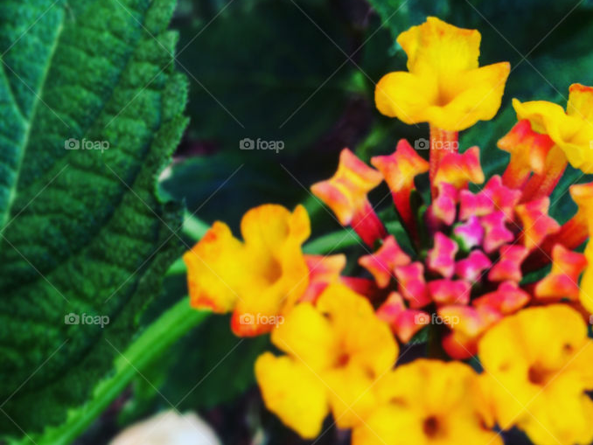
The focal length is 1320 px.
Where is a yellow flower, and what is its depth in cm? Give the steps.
Pixel: (326, 361)
Endpoints: (282, 420), (369, 302)
Size in the image = √((369 − 282)² + (420 − 302)²) = 147 px
Actual size ≈ 1.0 cm
Depth = focal length × actual size ÷ size in the image = 1320 × 1.0 ÷ 147 = 9.0 cm
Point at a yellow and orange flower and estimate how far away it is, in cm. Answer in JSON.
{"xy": [453, 282], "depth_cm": 9.7}
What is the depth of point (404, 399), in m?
0.09
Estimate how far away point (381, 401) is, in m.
0.09
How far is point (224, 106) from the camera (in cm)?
14.8
